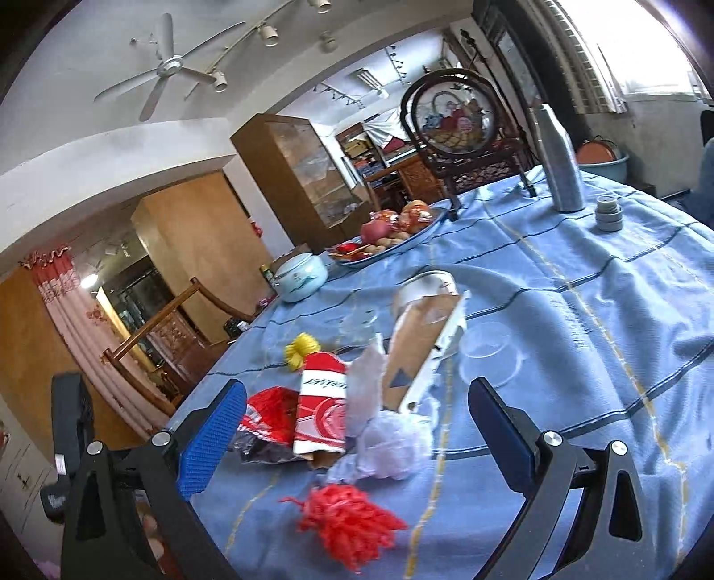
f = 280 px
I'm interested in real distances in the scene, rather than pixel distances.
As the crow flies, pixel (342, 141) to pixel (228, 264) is 3.94 m.
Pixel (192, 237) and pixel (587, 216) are 2.43 m apart.
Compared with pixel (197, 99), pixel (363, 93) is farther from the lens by 1.98 m.
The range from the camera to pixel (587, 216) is 0.31 m.
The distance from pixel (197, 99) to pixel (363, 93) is 2.99 m.
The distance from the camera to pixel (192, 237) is 1.95 m.
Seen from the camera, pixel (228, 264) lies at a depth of 2.24 m.
